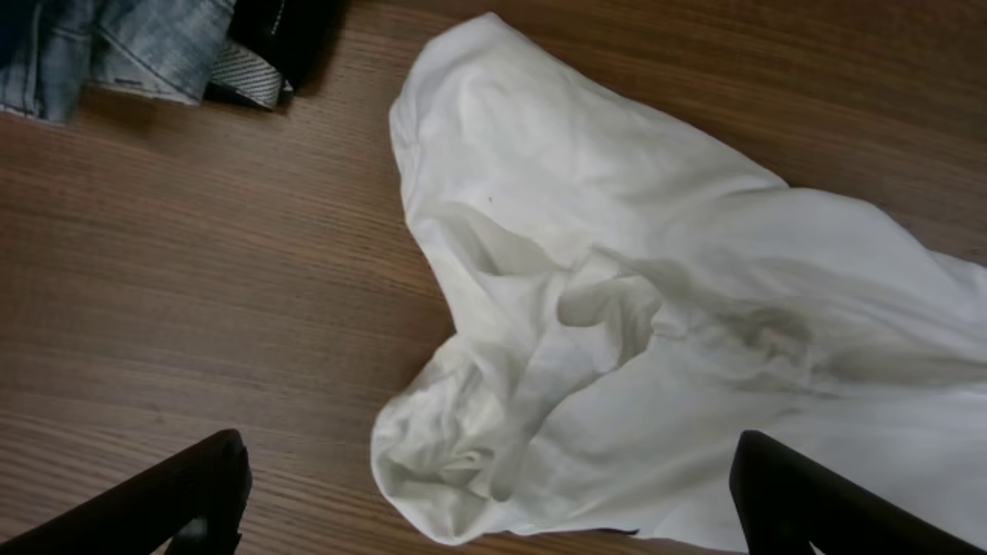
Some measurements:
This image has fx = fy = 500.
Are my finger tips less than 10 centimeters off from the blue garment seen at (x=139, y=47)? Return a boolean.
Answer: False
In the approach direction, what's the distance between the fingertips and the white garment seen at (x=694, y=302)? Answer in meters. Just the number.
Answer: 0.145
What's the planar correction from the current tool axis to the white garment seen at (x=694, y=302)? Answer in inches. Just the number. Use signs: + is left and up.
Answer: (-3.9, -1.8)
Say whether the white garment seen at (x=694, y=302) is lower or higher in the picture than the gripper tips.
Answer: Higher
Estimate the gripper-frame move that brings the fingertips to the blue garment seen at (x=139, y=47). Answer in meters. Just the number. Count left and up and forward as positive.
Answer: (0.134, 0.069, 0.137)
